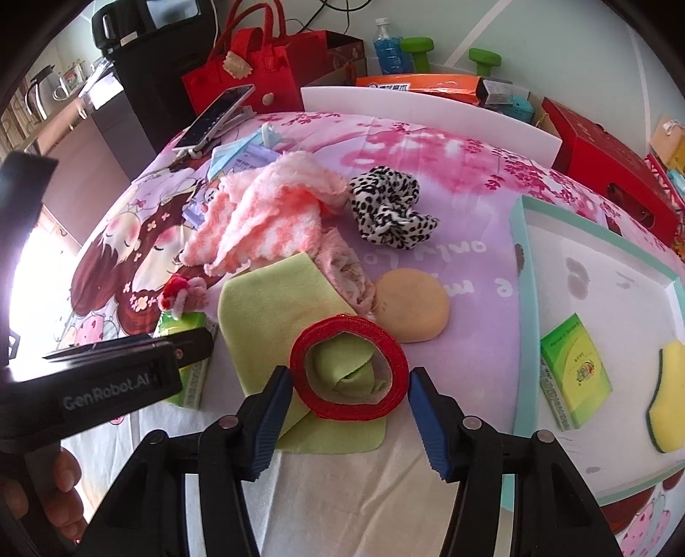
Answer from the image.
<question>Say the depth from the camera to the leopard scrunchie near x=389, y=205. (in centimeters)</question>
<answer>16.0 cm</answer>
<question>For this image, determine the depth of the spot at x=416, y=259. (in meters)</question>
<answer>0.188 m</answer>
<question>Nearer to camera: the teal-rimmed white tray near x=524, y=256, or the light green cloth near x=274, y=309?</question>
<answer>the light green cloth</answer>
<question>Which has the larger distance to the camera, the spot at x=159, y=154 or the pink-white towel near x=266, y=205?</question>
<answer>the spot at x=159, y=154</answer>
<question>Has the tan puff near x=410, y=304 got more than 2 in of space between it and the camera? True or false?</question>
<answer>true</answer>
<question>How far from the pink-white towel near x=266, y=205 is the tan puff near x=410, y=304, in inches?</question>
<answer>4.2 in</answer>
